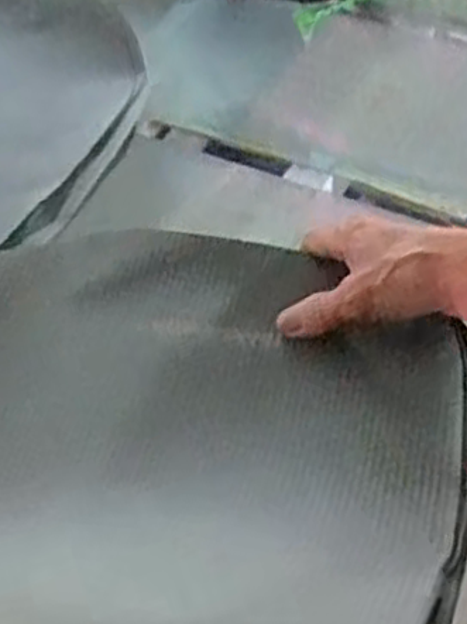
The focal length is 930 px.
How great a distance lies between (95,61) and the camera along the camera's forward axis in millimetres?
839

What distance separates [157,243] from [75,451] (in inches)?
5.73

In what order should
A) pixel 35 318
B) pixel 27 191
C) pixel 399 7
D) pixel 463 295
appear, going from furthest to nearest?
pixel 399 7, pixel 27 191, pixel 35 318, pixel 463 295

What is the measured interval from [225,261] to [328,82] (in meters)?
0.291

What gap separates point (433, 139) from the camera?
756mm

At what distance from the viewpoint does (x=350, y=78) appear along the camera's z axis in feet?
2.652

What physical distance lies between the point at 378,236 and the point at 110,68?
0.394 metres

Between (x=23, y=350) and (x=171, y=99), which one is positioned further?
(x=171, y=99)

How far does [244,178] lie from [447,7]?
26.7 cm

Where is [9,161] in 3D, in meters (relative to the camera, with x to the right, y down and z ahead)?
(-0.173, -0.115, 0.739)

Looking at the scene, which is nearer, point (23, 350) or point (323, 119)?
point (23, 350)

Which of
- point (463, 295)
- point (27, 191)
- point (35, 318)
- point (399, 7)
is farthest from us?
point (399, 7)

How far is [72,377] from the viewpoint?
0.552 m

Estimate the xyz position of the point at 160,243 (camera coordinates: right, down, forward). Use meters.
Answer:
(-0.046, -0.043, 0.596)

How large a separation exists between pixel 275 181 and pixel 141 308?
0.216m

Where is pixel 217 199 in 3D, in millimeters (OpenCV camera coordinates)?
(-12, -86, 730)

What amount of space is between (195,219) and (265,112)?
0.437 feet

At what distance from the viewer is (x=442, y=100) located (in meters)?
0.784

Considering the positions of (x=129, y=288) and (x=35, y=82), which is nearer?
(x=129, y=288)

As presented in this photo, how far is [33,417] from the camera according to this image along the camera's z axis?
0.539 metres

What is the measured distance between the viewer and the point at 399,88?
79.7 cm

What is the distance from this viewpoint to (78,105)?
0.795 m

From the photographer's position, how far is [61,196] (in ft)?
2.367
